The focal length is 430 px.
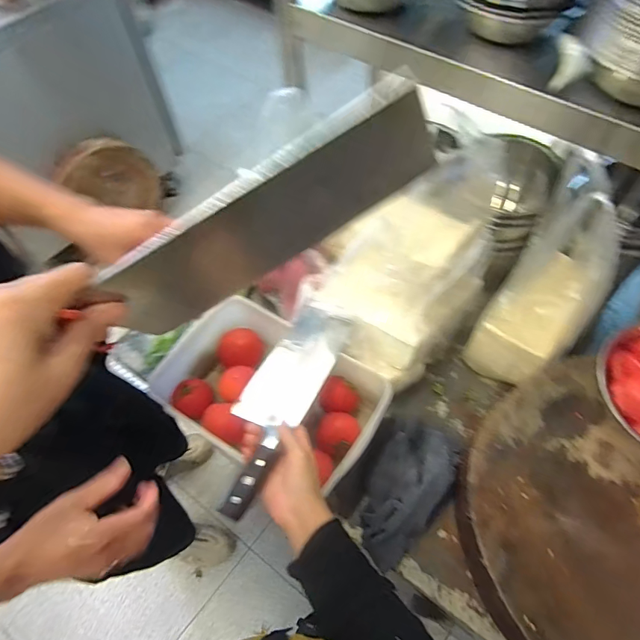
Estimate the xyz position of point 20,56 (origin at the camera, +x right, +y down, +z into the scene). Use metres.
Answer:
(-0.852, -0.728, 1.378)

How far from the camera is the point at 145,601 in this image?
1122mm

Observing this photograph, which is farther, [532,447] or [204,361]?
[204,361]

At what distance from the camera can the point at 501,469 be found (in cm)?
48.8

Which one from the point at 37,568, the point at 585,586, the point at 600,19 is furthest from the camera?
the point at 600,19

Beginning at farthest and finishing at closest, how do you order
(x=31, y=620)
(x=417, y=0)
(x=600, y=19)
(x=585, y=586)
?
(x=31, y=620), (x=417, y=0), (x=600, y=19), (x=585, y=586)

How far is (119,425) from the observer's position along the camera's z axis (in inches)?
29.11

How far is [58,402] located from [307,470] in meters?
0.250

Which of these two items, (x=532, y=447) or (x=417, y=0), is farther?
(x=417, y=0)

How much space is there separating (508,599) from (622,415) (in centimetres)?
25.5

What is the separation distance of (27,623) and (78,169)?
1407mm

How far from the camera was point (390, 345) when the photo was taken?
602 mm

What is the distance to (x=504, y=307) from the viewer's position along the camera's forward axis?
0.577 meters

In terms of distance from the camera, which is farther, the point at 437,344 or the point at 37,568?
the point at 437,344

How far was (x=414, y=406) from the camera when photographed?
643 millimetres

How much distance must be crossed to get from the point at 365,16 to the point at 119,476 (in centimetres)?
68.1

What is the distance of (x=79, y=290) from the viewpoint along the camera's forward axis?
25.5 cm

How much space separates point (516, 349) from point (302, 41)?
54.6cm

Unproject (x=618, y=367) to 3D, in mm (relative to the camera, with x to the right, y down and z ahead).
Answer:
(365, 63, 509)

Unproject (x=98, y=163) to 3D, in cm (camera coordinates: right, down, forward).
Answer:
(-75.2, -51.1, 158.6)

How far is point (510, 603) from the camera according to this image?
405 millimetres

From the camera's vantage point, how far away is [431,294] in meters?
0.593

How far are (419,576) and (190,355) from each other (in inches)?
17.14
